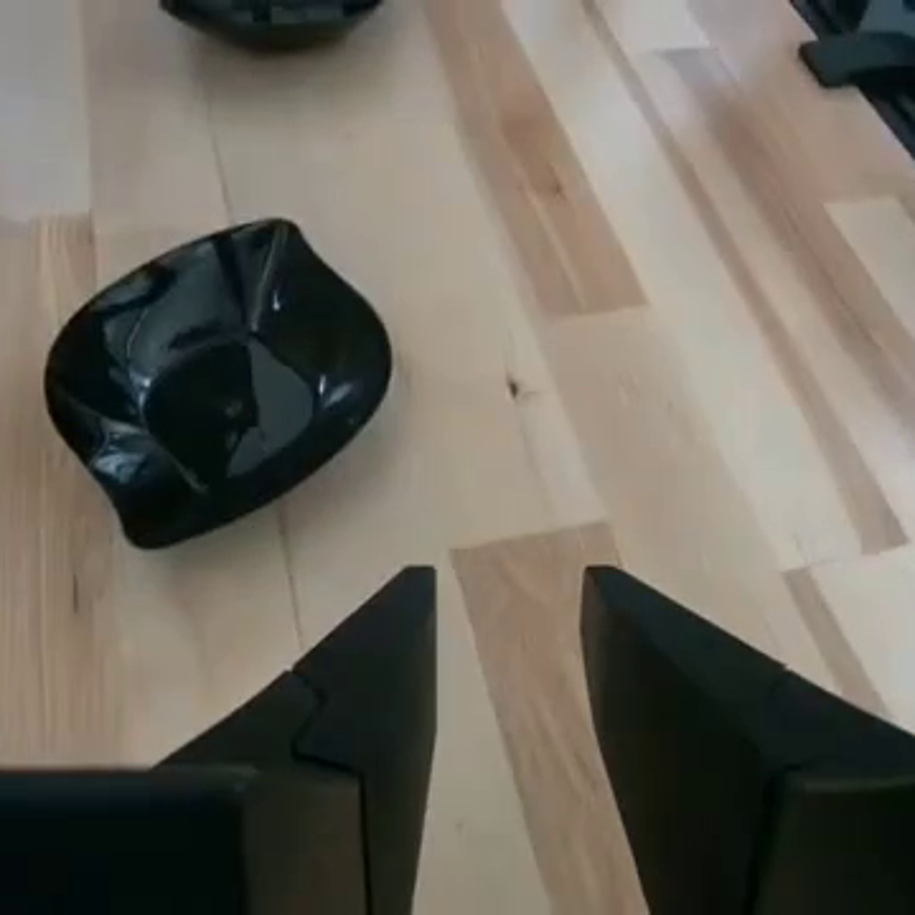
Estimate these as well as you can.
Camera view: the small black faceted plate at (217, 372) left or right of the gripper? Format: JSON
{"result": "left"}
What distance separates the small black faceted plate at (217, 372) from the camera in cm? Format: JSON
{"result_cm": 22.4}
